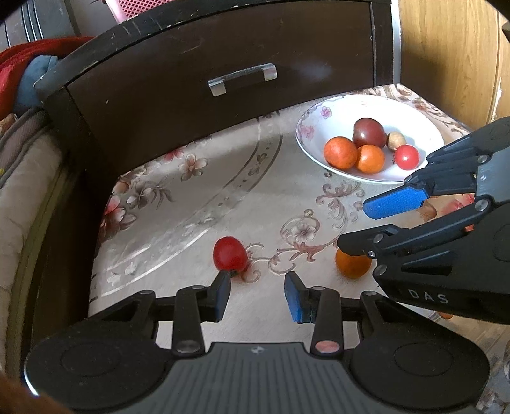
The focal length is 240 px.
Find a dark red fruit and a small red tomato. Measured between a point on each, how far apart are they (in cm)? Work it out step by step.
Dark red fruit: at (369, 132), depth ≈ 22.7 cm
Small red tomato: at (229, 253), depth ≈ 19.5 cm
Difference in the image plane ≈ 19.2 cm
Depth difference = 22.7 − 19.5 = 3.2 cm
Distance = √(difference in the image plane² + depth difference²) = √(19.2² + 3.2²) = 19.5 cm
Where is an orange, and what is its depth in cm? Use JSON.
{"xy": [340, 154], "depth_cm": 21.5}
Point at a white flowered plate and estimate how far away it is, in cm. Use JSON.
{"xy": [333, 117], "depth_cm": 30.0}
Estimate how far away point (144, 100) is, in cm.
26.4
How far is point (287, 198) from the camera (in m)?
0.252
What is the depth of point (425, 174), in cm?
12.3
